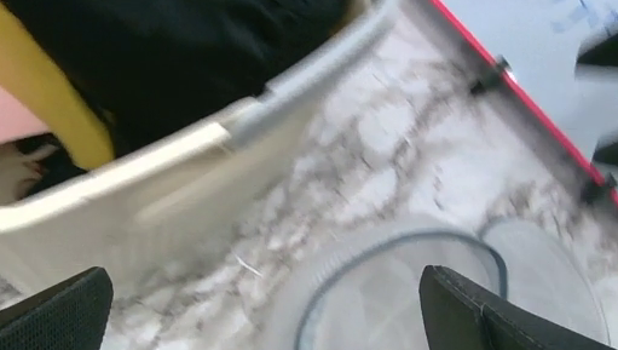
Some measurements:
A string stretched from the spot at pixel column 564, row 70 to the bra seen at column 161, row 13 would measure 410 mm.
A string stretched from the spot at pixel column 543, row 3 to the spot at pixel column 560, row 58 would measure 56 mm.
A string stretched from the spot at pixel column 585, row 68 to the spot at pixel column 75, row 307 would measure 270 mm.
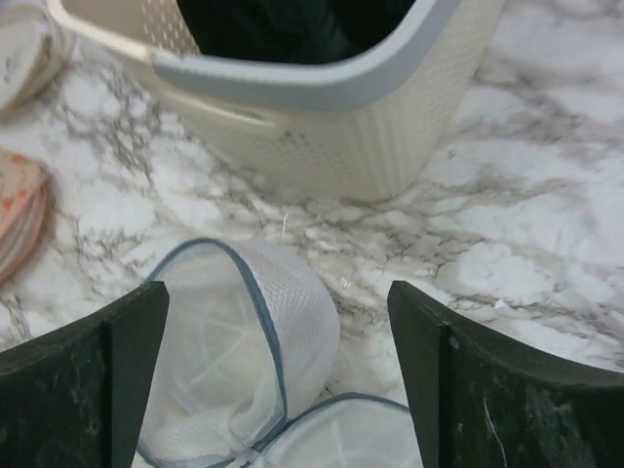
A string stretched from the spot at pixel column 190, row 193 to the spot at pixel column 307, row 388 would measure 245 mm.
A string stretched from the spot at pixel column 477, row 333 to the bag seen at column 220, row 362 would measure 263 mm.
A string stretched from the spot at pixel column 571, row 175 to the spot at pixel column 371, row 130 would measure 197 mm.
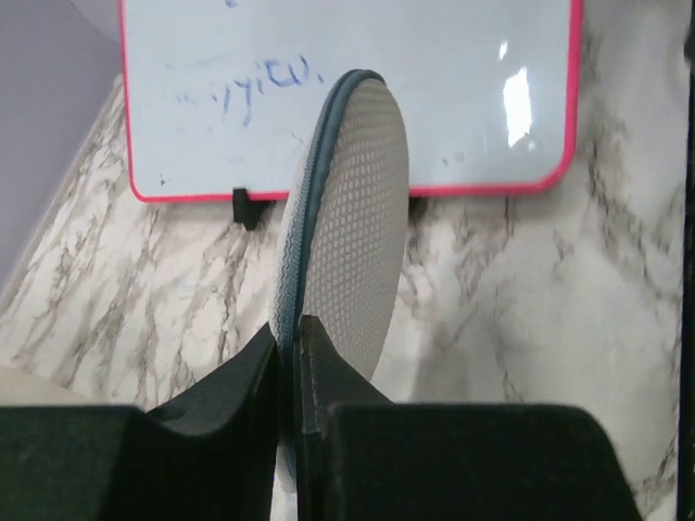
A string stretched from the spot at pixel column 459, row 22 to the spot at pixel column 588, row 379 would measure 229 mm.
A string stretched from the spot at pixel column 75, row 262 to the spot at pixel column 512, row 371 would measure 510 mm.
A string stretched from the spot at pixel column 47, row 183 to the spot at pixel column 12, row 42 would measure 194 mm.
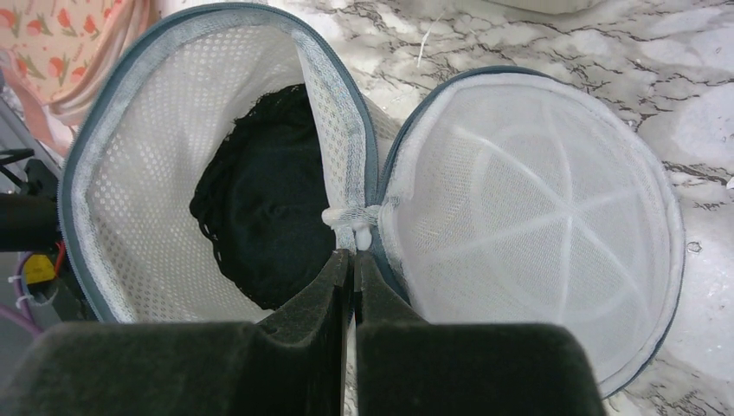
A string stretched from the laundry bag seen at column 147, row 173 to the bra seen at column 268, row 217 would measure 70 mm.
A string stretched from the spot at pixel column 44, row 165 to the spot at pixel column 565, row 77 would measure 566 mm.
A string stretched from the spot at pixel column 544, row 55 to the spot at pixel column 78, row 81 would measure 441 mm.
